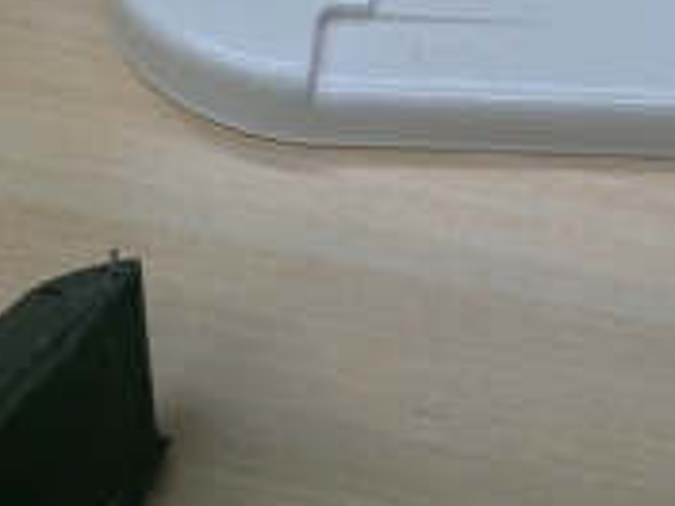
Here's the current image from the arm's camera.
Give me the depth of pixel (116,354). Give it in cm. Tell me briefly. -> 7.7 cm or so.
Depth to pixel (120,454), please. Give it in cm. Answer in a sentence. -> It's roughly 7.8 cm from the lens.
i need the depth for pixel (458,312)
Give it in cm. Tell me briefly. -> 10.8 cm from the camera.
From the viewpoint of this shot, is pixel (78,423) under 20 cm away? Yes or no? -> Yes
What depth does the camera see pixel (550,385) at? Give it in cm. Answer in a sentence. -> It's roughly 10.2 cm from the lens.
